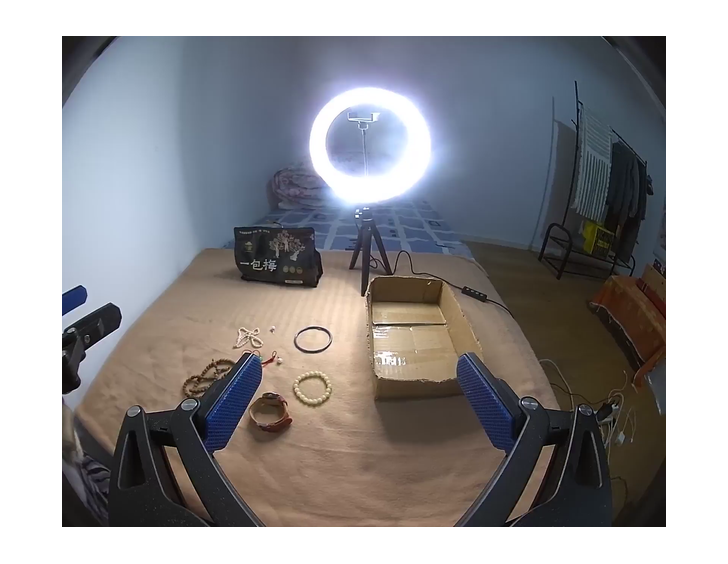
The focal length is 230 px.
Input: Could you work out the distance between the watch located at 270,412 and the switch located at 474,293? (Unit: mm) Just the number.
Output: 520
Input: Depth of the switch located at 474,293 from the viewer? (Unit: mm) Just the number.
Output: 540
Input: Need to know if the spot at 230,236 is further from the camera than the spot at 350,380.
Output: Yes.
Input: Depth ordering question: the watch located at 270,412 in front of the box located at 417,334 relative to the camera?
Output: Yes.
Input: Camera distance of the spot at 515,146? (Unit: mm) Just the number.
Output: 1287
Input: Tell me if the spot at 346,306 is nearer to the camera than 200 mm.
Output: No.
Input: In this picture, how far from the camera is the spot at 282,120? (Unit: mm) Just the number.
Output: 1171
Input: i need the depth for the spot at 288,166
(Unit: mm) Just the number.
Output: 1115
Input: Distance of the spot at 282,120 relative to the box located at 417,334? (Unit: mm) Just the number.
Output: 1525
